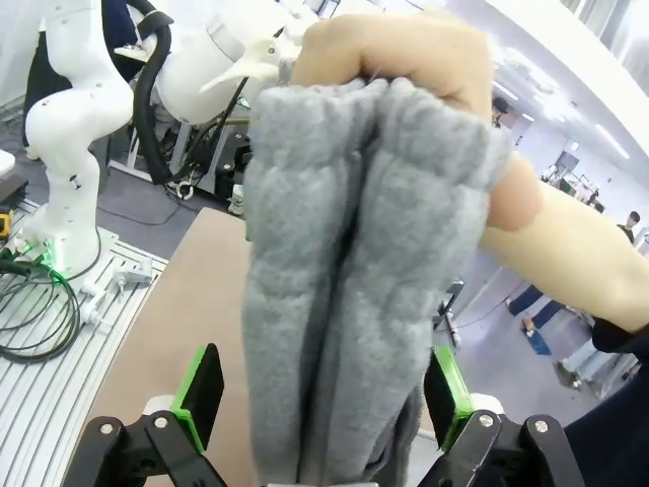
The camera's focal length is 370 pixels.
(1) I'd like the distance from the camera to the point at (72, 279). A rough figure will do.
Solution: 0.6 m
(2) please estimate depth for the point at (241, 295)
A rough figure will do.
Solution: 0.7 m
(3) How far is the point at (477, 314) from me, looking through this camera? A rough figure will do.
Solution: 2.9 m
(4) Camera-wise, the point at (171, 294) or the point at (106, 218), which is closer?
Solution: The point at (171, 294)
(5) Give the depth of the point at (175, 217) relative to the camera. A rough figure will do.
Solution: 2.2 m
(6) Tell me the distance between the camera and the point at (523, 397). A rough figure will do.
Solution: 2.2 m
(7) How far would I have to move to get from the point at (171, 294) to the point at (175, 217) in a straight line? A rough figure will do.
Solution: 1.8 m
